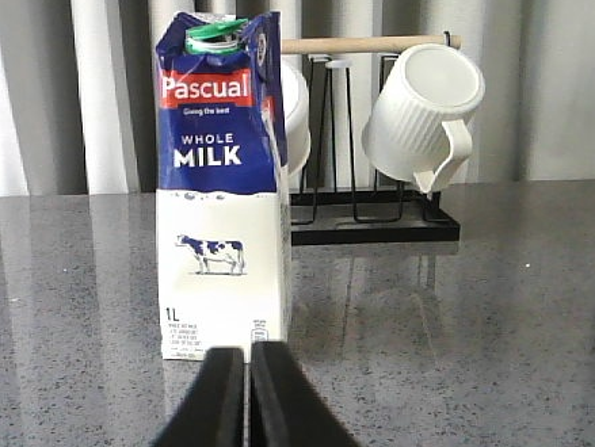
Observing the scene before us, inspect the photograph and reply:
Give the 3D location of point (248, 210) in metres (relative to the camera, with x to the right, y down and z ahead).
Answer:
(-0.027, -0.007, 0.368)

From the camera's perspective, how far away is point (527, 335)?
1.456ft

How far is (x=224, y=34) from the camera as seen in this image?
34.5 centimetres

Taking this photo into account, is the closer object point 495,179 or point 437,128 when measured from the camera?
point 437,128

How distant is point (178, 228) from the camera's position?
370 mm

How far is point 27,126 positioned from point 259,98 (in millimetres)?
465

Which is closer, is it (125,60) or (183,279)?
(183,279)

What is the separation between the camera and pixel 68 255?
578 millimetres

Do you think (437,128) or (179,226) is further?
(437,128)

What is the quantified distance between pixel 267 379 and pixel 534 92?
77.9 centimetres

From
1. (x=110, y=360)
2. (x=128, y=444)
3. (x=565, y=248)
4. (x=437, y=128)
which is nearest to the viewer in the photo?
(x=128, y=444)

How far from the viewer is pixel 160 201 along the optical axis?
36.5 cm

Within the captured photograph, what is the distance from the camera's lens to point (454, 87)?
0.542m

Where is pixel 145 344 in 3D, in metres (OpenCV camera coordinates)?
(-0.099, 0.079, 0.427)

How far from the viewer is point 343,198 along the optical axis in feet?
2.346

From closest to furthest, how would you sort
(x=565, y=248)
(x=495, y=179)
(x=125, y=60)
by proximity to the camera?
(x=565, y=248) → (x=125, y=60) → (x=495, y=179)

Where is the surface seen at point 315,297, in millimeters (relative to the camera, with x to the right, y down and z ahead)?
(13, 55, 496)

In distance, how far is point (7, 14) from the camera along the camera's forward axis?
0.686m

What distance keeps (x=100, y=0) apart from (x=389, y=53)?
1.006 ft

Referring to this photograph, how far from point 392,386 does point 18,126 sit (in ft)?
1.746

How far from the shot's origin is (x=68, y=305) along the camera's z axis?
481 millimetres

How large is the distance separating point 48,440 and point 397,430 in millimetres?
178

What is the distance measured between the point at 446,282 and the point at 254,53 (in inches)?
10.30
